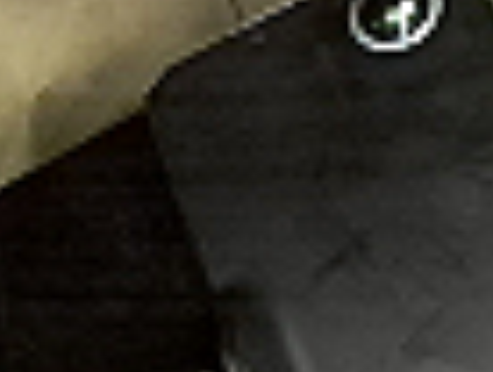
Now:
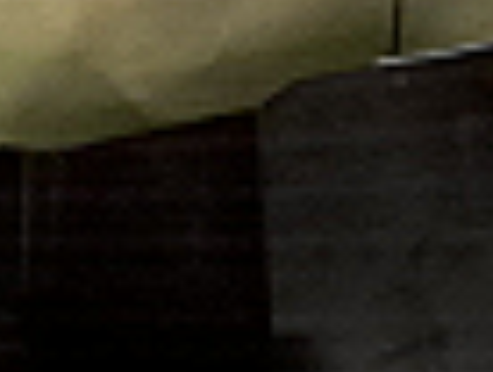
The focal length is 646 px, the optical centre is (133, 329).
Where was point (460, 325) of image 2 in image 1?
[374, 224]
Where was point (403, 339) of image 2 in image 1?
[329, 253]
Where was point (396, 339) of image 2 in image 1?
[323, 256]
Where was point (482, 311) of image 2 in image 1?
[389, 206]
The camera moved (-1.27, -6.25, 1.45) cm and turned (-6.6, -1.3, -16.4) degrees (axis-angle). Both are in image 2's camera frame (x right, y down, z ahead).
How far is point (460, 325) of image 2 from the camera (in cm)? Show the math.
Match in image 1: (374, 224)
Lens distortion: small
Corrected for the turn = (374, 224) rotated by (6.6, 1.3, 16.4) degrees = (427, 223)
Shift in y = 223 − 325 = -102 px
Pixels from centre = 223 − 329 = -106 px
Depth = (focal length × move down − pixels from centre × move ahead) ÷ shift = (646 × (-6.25) − (-106) × 1.45) ÷ (-102) = (-4037.5 − (-153.7)) ÷ (-102) = -3883.8 ÷ (-102) = 38.1 cm
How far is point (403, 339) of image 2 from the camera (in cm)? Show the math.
Match in image 1: (329, 253)
Lens distortion: small
Corrected for the turn = (329, 253) rotated by (6.6, 1.3, 16.4) degrees = (373, 239)
Shift in y = 239 − 339 = -100 px
Pixels from centre = 239 − 329 = -90 px
Depth = (focal length × move down − pixels from centre × move ahead) ÷ shift = (646 × (-6.25) − (-90) × 1.45) ÷ (-100) = (-4037.5 − (-130.5)) ÷ (-100) = -3907 ÷ (-100) = 39.1 cm
